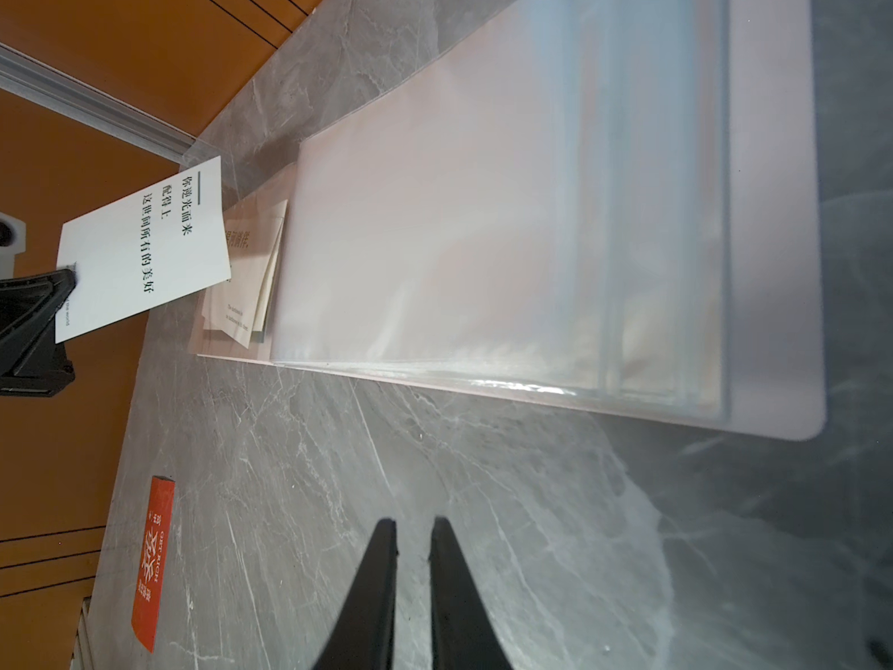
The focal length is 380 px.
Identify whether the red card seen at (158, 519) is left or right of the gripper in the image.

Left, I think.

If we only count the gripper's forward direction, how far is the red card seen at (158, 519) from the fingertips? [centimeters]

Approximately 21.4 cm.

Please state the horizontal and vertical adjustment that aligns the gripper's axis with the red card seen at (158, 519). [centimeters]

Go 27.4 cm left and 27.4 cm down.

